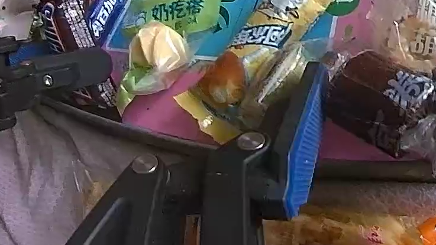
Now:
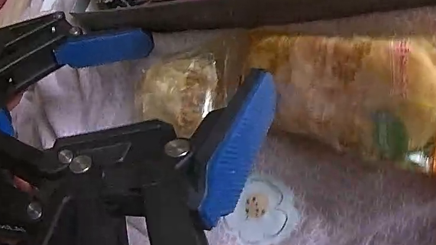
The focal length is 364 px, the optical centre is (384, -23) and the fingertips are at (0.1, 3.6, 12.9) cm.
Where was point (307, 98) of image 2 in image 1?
out of view
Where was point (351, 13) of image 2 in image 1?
[317, 178]
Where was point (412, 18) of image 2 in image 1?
[380, 195]
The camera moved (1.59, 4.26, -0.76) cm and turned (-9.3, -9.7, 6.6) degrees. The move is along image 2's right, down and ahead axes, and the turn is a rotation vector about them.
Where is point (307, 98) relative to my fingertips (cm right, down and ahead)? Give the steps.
Same point in image 1: out of view, so can't triangulate
Depth ≈ 11.4 cm
Right of the camera ≈ -2.5 cm
Down from the camera ≈ 4.0 cm
From the fingertips = (right, down, depth) − fingertips = (-2.5, 4.0, 11.4) − (0.1, 3.6, 12.9) = (-2.6, 0.4, -1.5) cm
Would closing now pinch that exact spot? maybe
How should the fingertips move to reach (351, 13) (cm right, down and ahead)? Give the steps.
Same point in image 1: (317, 178)
Lens distortion: too large to triangulate
Depth ≈ 14.1 cm
Right of the camera = (x − centre x) × depth ÷ focal length = (351 − 384) × 14.1 ÷ 364 = -1.3 cm
Down from the camera = (y − centre y) × depth ÷ focal length = (13 − (-23)) × 14.1 ÷ 364 = 1.4 cm
From the fingertips = (right, down, depth) − fingertips = (-1.3, 1.4, 14.1) − (0.1, 3.6, 12.9) = (-1.4, -2.2, 1.2) cm
Would closing now pinch that exact spot? no
